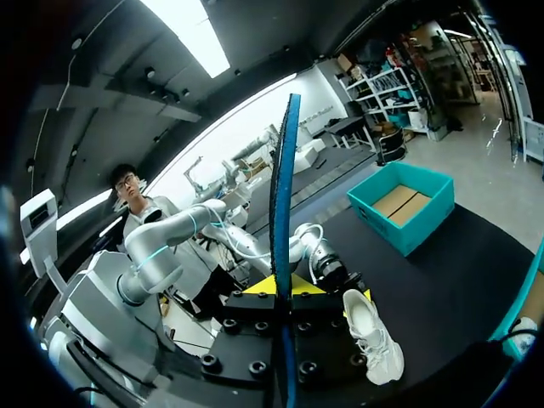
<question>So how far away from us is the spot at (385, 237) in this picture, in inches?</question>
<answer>It's roughly 22.9 in from the lens.</answer>
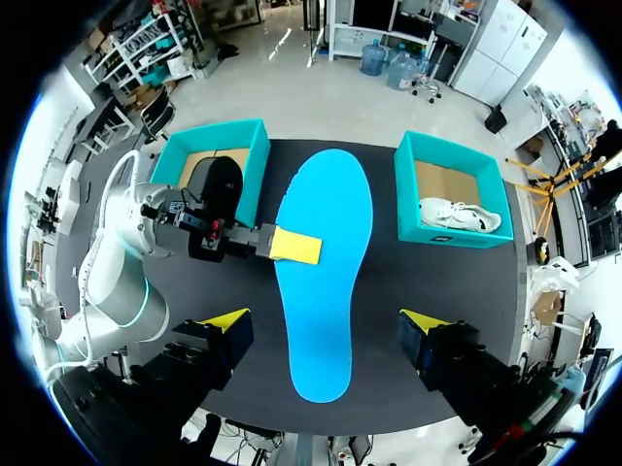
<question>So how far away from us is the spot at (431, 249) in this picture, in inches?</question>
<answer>It's roughly 22.2 in from the lens.</answer>
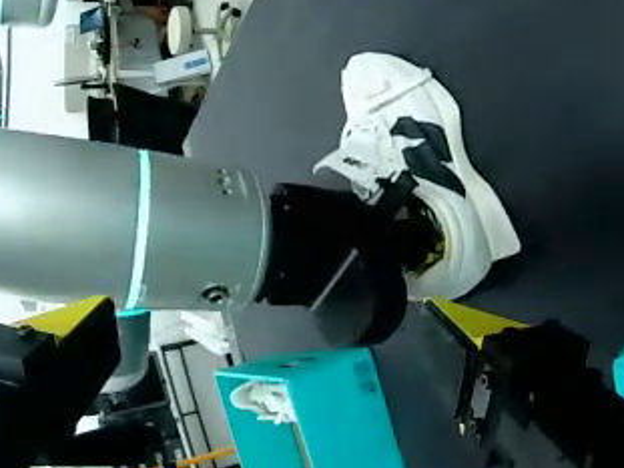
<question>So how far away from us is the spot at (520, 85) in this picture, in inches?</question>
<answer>It's roughly 13.3 in from the lens.</answer>
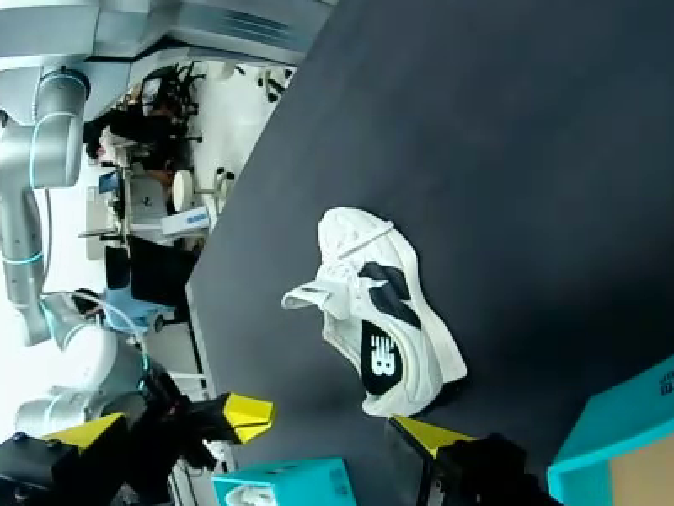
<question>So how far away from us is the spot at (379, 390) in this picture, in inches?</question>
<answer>It's roughly 14.2 in from the lens.</answer>
